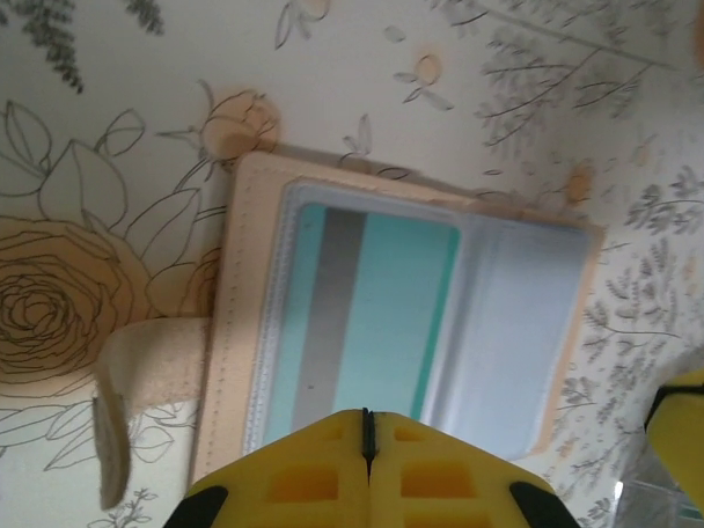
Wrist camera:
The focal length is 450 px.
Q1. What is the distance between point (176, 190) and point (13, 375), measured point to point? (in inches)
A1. About 2.0 inches.

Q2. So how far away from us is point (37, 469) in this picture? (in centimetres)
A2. About 9.8 centimetres.

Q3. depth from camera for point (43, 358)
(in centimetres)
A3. About 9.4 centimetres.

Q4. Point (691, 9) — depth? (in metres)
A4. About 0.196 metres.

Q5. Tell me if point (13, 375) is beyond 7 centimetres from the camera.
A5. Yes.

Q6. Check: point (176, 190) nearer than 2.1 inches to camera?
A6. No.

